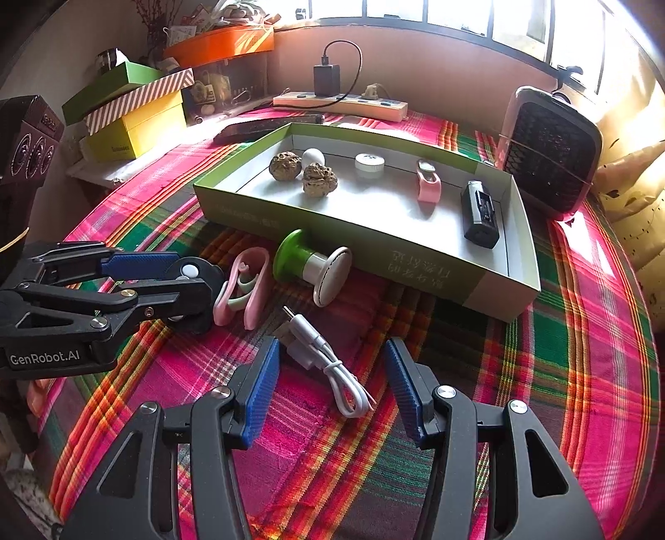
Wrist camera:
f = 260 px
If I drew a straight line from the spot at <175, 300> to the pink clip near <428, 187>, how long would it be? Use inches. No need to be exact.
Just about 8 inches.
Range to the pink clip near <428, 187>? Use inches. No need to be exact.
The pink clip near <428, 187> sits about 7 inches away.
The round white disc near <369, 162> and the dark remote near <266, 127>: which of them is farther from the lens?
That would be the dark remote.
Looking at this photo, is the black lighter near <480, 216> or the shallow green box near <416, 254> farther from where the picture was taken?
The black lighter, I'd say.
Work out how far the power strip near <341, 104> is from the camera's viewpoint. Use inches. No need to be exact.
It's 15 inches away.
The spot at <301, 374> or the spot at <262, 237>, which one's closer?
Should be the spot at <301, 374>.
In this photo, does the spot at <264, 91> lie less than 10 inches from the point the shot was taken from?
nope
